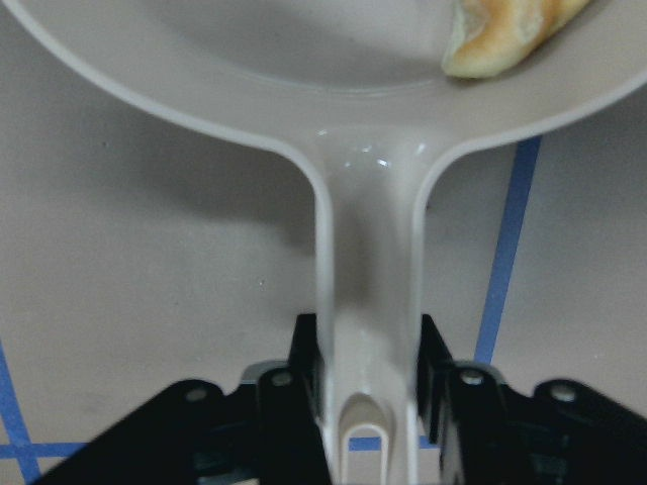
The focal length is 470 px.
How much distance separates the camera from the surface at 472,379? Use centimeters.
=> From where the picture was taken, the surface at 472,379 is about 10.5 centimeters away.
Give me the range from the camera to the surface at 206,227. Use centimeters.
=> The distance from the camera to the surface at 206,227 is 20.0 centimeters.
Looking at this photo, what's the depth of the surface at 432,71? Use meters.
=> Relative to the camera, the surface at 432,71 sits at a depth of 0.174 meters.
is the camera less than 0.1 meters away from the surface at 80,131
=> Nope
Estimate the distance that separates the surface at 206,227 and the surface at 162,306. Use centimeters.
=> Going straight from the surface at 206,227 to the surface at 162,306 covers 4.3 centimeters.
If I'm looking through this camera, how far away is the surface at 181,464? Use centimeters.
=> The range from the camera to the surface at 181,464 is 8.7 centimeters.
